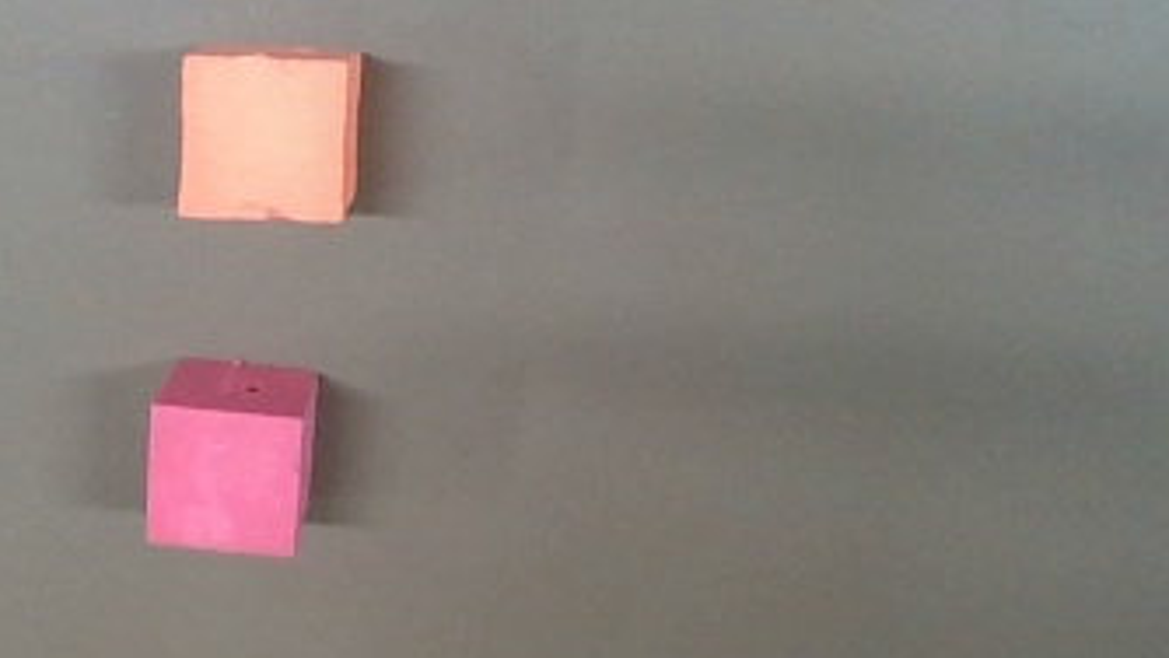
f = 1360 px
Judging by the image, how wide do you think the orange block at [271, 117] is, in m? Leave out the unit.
0.063
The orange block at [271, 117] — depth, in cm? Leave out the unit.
49.7
